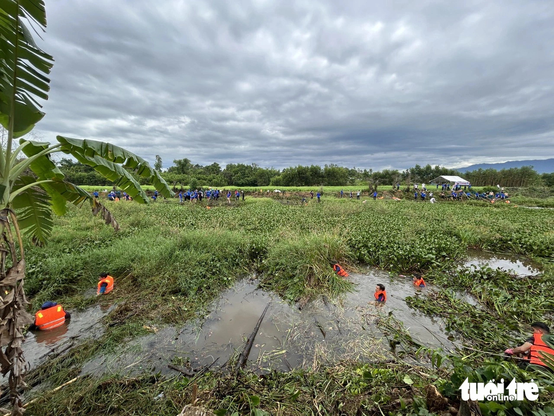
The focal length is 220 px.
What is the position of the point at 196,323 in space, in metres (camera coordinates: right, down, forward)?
(-1.72, 2.45, 4.65)

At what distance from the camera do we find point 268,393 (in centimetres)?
282

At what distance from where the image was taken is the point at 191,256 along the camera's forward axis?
6.83 m

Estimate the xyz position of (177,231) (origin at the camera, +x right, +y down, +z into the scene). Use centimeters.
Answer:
(-445, 105, 973)

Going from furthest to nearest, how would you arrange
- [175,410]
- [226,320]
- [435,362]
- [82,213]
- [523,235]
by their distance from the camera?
[82,213], [523,235], [226,320], [435,362], [175,410]

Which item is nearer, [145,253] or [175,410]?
[175,410]

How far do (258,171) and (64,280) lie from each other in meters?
63.8

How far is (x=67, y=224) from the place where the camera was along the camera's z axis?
35.6ft

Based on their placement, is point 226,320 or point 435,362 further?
point 226,320

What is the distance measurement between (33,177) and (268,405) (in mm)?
4502

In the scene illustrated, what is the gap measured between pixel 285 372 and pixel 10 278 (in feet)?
11.3

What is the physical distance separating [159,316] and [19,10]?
16.5 feet

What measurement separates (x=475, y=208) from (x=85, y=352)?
87.9 feet

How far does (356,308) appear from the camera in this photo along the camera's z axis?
512 centimetres

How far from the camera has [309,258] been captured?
6.52 m

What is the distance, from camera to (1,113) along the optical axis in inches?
100

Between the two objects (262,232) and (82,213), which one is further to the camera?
(82,213)

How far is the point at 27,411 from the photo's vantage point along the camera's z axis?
250 centimetres

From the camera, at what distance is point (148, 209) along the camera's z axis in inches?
661

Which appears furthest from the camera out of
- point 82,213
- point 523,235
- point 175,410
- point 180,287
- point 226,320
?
point 82,213

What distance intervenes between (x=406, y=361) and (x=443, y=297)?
2.84 m

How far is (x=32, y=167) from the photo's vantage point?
3.41 m

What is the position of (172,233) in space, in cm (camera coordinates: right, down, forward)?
(-449, 111, 941)
